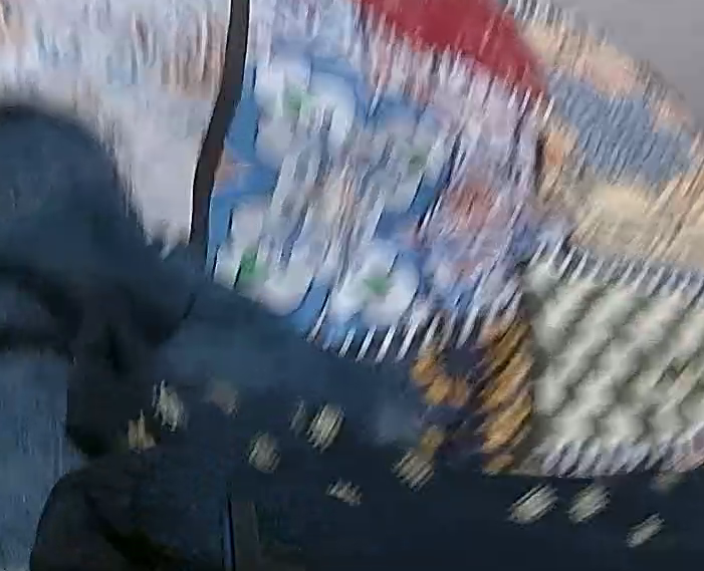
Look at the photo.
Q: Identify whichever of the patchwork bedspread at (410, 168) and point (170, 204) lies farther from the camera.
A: The patchwork bedspread at (410, 168)
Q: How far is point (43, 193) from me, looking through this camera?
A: 15.5 cm
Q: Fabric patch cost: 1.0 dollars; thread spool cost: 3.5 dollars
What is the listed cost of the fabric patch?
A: 1.0 dollars
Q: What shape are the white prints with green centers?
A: They are shaped like rounded flowers.
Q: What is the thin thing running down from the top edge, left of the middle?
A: It is a dark strip that looks like a cord or strap.
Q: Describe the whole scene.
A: The photo is blurry and shows a colorful patchwork fabric with several different prints. Dark blue cloth fills much of the left and bottom, and the lower part has scattered pale spots. A bit of plain grey shows in the top right corner.
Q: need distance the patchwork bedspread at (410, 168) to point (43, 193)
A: 19.6 cm
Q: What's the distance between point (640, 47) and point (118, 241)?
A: 139.1 cm
